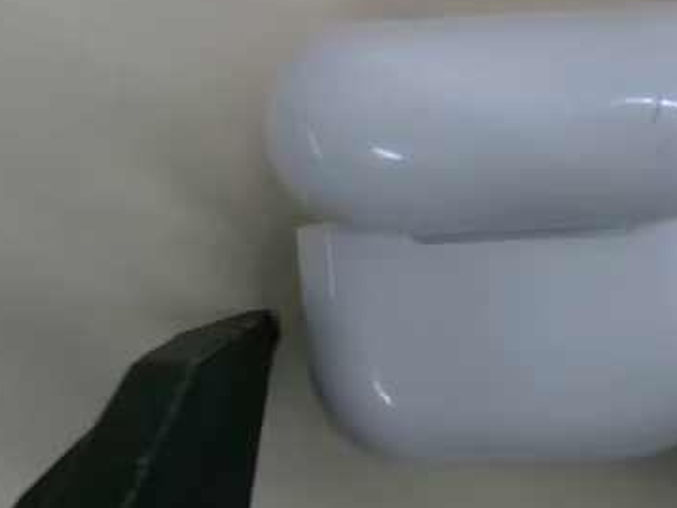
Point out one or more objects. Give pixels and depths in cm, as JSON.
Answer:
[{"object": "white case", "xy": [520, 247], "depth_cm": 8.2}]

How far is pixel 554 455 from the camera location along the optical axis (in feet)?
0.28

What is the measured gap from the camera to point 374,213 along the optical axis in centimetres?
7.8

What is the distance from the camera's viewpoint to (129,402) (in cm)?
6.9

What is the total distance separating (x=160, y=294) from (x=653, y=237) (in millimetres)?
67

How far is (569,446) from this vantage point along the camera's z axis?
8.3 cm

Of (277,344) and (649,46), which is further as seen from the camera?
(277,344)

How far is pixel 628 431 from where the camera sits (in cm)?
8.2

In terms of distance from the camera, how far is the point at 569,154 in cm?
7.0

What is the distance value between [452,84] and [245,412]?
0.04m

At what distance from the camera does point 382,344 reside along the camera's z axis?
0.09 meters

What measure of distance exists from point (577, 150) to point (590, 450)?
0.04m

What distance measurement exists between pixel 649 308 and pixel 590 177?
0.064 ft

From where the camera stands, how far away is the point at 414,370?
0.278 feet

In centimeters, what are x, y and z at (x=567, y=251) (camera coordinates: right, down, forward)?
(2.5, 0.0, 8.1)

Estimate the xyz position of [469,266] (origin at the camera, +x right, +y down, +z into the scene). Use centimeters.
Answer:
(1.5, 0.1, 8.3)

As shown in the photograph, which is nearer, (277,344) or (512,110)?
(512,110)
